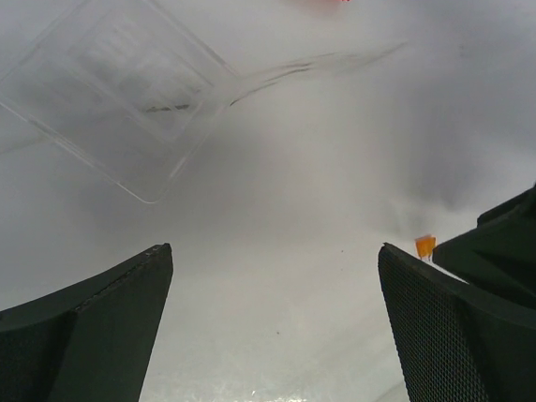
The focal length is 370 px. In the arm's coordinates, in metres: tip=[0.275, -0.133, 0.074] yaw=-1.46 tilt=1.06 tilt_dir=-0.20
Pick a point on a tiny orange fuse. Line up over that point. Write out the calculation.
Tiny orange fuse: pixel (423, 249)
Where the gripper would land: (207, 246)
Error right in the image: about 0.172 m
Error up in the image: about -0.004 m
Image right, in the arm's axes = (cos(yaw), sin(yaw)) = (cos(-1.46), sin(-1.46)) = (0.111, -0.994)
Image up, in the arm's axes = (-sin(yaw), cos(yaw)) = (0.994, 0.111)
Move = error right * image right + error up * image up = 0.172 * (0.111, -0.994) + (-0.004) * (0.994, 0.111) = (0.015, -0.171) m
New position = tip + move = (0.275, -0.133) + (0.015, -0.171) = (0.290, -0.304) m
Distance to move = sqrt(0.015^2 + (-0.171)^2) = 0.172 m
Lined up before the move (within 0.02 m)? 0.172 >= 0.02, so no
